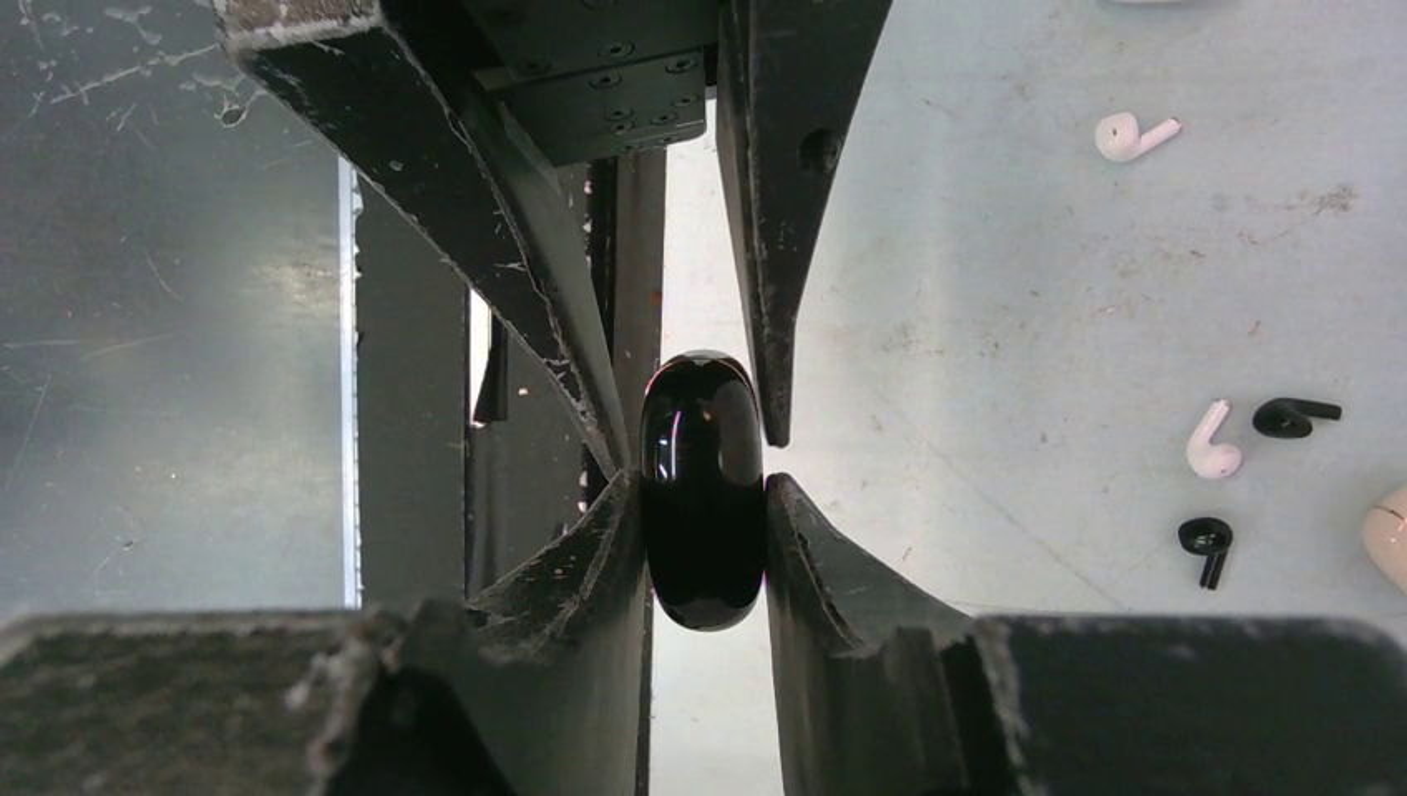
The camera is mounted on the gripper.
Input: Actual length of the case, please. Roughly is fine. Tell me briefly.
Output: Best guess, 53 mm.
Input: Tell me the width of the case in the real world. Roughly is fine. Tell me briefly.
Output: Around 21 mm across.
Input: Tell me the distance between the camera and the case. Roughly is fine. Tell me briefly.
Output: Depth: 128 mm.
